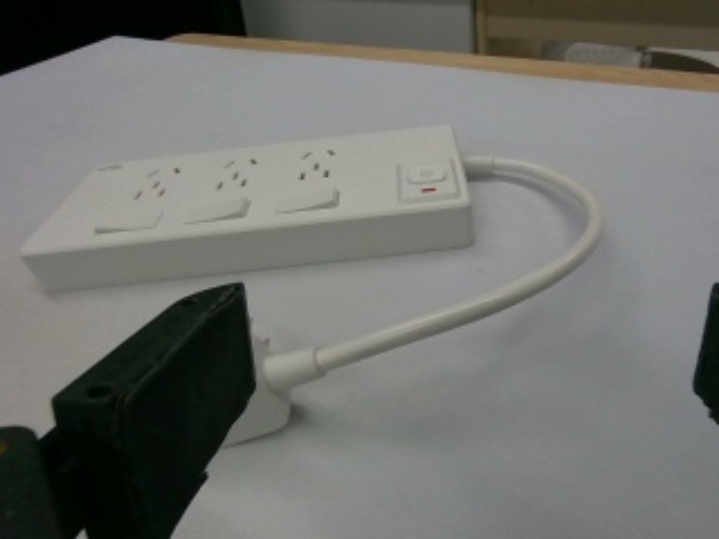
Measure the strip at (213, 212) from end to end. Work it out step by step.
True span: about 21.2 cm
Edge pixels: (36, 232), (465, 185)
Apparent span = sqrt((465 - 36)^2 + (232 - 185)^2) = 432 px
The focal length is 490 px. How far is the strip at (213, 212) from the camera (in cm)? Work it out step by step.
Distance from the camera = focal length * true span / apparent span = 490 * 21.2 / 432 = 24.0 cm
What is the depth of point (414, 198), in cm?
22.5
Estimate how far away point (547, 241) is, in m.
0.234
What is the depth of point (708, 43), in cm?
121.4
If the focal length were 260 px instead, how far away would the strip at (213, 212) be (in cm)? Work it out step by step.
Distance from the camera = focal length * true span / apparent span = 260 * 21.2 / 432 = 12.8 cm
